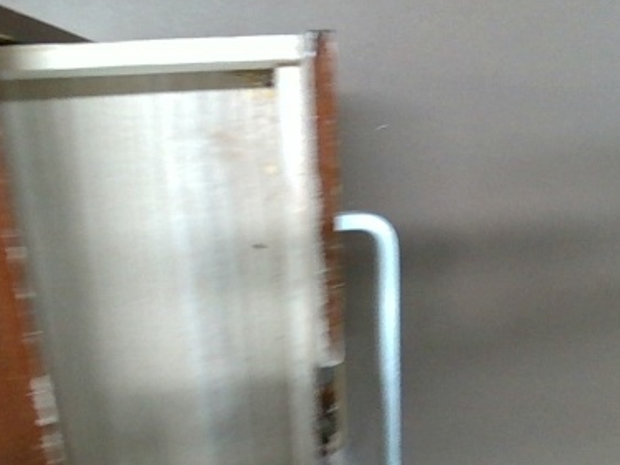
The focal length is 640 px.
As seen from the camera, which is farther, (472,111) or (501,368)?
(501,368)

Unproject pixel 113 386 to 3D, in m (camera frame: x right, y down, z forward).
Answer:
(-0.107, 0.084, 0.342)

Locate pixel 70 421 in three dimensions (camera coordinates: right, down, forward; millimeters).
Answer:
(-132, 104, 343)

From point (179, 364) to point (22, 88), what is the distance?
0.16m

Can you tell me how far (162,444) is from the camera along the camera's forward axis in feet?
1.15

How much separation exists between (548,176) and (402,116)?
115mm

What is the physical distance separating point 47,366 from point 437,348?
1.019 feet

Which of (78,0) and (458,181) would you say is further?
(458,181)

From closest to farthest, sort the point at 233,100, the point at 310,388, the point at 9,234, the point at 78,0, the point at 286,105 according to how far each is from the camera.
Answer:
the point at 9,234
the point at 286,105
the point at 233,100
the point at 310,388
the point at 78,0

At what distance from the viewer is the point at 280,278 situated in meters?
0.34

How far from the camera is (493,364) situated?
49.3 centimetres

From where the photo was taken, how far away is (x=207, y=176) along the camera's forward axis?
1.080 feet

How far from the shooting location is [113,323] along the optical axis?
13.25 inches

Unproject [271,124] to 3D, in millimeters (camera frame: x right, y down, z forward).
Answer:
(-19, -53, 327)

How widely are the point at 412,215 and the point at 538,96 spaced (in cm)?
11.9

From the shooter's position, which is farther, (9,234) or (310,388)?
(310,388)

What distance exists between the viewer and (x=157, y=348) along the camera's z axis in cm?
34.1

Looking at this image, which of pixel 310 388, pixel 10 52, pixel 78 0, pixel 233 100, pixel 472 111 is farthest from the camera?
pixel 472 111

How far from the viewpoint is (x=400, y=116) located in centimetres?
45.3

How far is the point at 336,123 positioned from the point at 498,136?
11.5 centimetres

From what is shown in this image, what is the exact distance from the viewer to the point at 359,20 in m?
0.44

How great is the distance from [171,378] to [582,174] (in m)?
0.32

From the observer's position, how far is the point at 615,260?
483 mm
